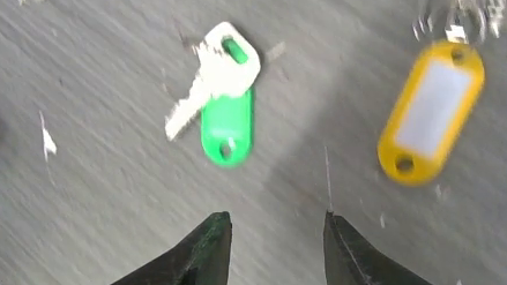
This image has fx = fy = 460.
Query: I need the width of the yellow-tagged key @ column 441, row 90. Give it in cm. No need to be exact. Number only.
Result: 2
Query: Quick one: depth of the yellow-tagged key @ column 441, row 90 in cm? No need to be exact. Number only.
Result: 14
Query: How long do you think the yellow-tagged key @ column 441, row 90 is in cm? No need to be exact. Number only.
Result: 5
